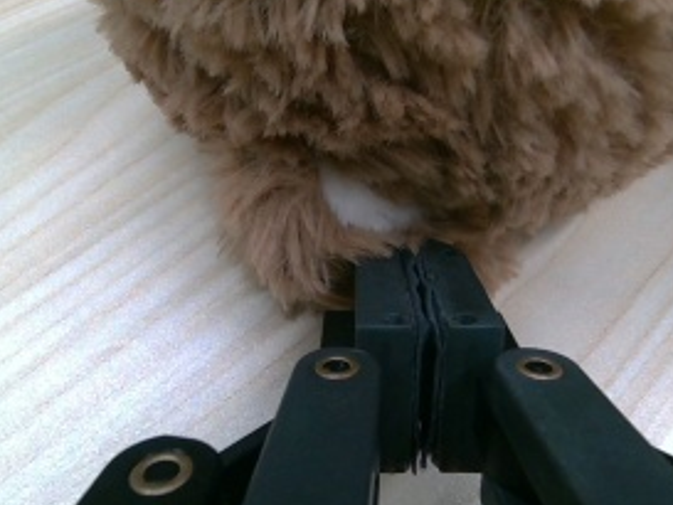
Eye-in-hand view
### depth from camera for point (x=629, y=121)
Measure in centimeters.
Close to 7.9 centimeters.

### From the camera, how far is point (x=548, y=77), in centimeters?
Maybe 7.2 centimeters.

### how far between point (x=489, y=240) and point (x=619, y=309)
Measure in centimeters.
It comes to 4.0 centimeters.

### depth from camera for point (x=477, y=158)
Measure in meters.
That's 0.084 meters.

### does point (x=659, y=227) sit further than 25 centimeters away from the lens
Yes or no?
no

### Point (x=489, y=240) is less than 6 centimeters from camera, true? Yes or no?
no

